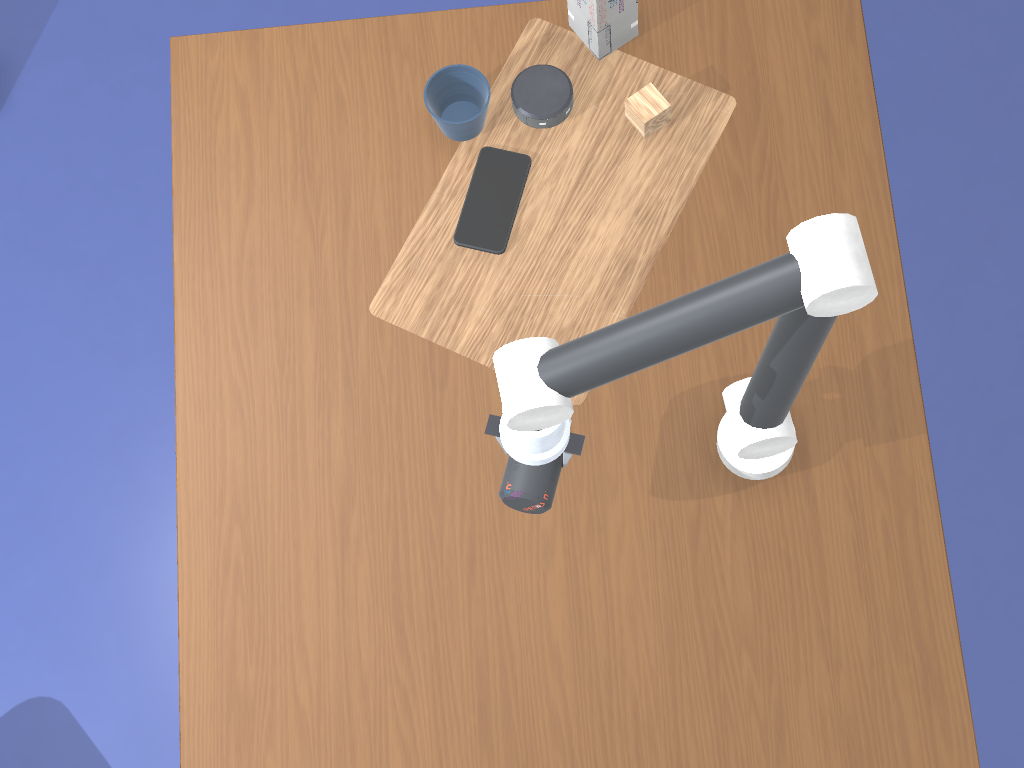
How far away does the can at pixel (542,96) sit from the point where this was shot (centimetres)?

268

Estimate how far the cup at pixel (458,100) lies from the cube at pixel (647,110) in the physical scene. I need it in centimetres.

27

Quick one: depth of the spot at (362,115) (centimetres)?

273

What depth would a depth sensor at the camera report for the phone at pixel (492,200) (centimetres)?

266

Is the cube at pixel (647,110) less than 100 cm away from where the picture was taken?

no

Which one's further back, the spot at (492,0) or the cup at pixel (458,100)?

spot at (492,0)

